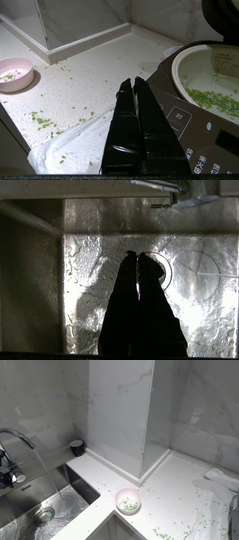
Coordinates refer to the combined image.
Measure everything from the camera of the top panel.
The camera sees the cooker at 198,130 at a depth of 15 centimetres.
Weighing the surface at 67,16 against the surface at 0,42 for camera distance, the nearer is the surface at 67,16.
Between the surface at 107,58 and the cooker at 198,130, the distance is 50 centimetres.
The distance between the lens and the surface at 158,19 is 68 centimetres.
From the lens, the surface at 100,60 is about 60 centimetres away.
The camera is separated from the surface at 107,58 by 61 centimetres.
